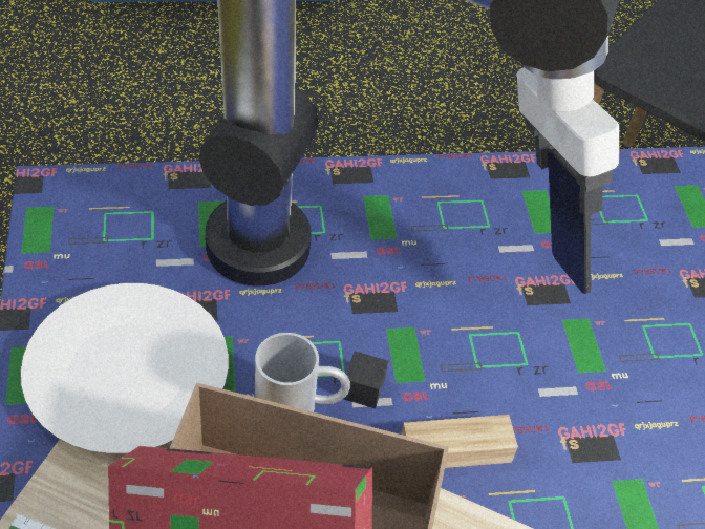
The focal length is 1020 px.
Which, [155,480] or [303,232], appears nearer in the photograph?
[155,480]

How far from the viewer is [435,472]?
1.04 meters

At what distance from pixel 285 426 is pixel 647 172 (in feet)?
2.30

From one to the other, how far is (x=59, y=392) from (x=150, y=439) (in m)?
0.12

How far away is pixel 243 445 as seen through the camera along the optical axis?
109.4 cm

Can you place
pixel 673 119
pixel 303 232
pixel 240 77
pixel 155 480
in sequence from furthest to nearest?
pixel 673 119, pixel 303 232, pixel 240 77, pixel 155 480

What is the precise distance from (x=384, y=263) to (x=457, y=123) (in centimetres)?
131.5

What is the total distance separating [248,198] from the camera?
115.9 cm

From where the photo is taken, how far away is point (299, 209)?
1309 mm

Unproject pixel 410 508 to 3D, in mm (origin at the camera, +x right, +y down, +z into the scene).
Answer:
(62, 259, 1088)

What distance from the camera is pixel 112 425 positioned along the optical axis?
1.12 metres

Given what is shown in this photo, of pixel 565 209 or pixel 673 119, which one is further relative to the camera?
pixel 673 119

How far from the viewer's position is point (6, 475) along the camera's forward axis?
1.08 meters

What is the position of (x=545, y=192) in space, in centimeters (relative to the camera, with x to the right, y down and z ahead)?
(26.5, -9.9, 141.4)

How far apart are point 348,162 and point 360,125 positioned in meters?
1.12

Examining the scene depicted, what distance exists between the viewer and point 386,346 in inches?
48.23

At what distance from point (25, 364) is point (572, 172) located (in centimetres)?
63.1

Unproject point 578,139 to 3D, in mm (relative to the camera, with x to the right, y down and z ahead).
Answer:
(206, -114, 936)

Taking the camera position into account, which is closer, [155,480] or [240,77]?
[155,480]

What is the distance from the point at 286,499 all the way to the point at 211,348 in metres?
0.41

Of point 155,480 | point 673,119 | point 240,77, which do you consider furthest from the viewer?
point 673,119

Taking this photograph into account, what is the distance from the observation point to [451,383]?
1.20 m

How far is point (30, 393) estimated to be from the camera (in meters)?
1.12
